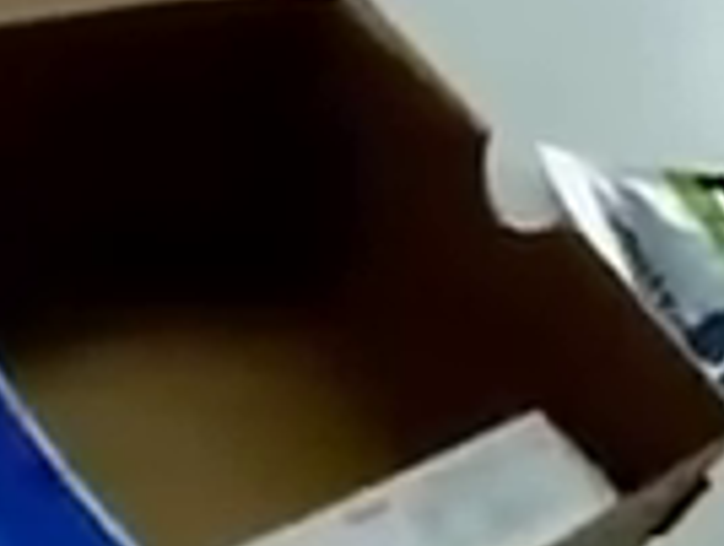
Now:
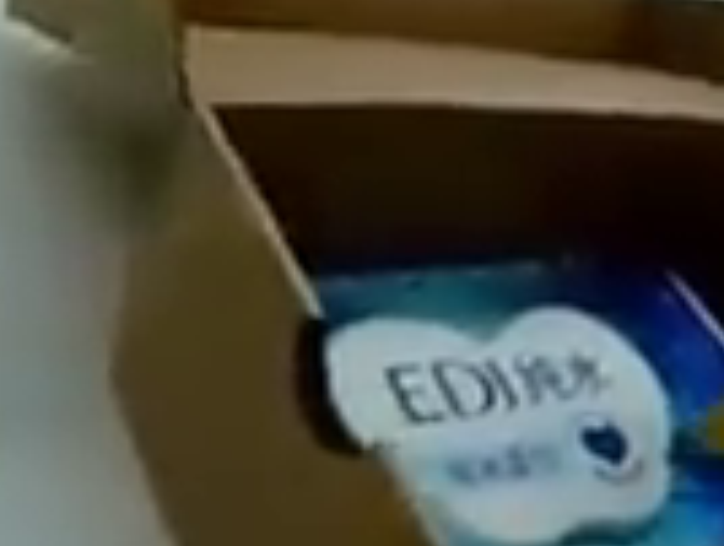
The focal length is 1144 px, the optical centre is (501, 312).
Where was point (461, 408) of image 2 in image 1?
out of view
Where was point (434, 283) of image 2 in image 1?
out of view
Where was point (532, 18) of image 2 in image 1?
out of view
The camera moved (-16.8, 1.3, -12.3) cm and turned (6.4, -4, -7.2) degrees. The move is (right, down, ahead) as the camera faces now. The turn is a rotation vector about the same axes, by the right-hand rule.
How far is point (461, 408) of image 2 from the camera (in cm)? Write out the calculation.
In image 1: out of view, so can't triangulate
Depth ≈ 29.0 cm
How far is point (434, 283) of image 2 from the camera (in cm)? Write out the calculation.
In image 1: out of view, so can't triangulate
Depth ≈ 31.7 cm
